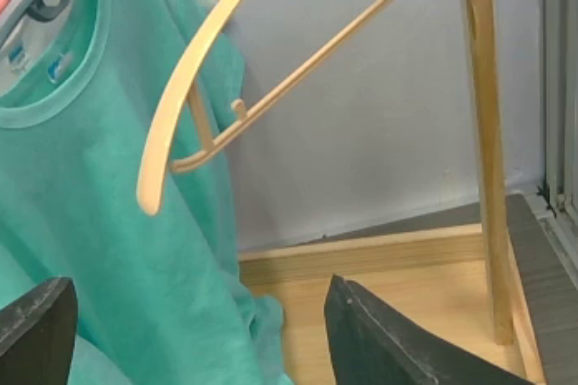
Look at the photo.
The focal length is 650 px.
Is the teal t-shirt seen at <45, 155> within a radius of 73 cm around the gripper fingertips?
yes

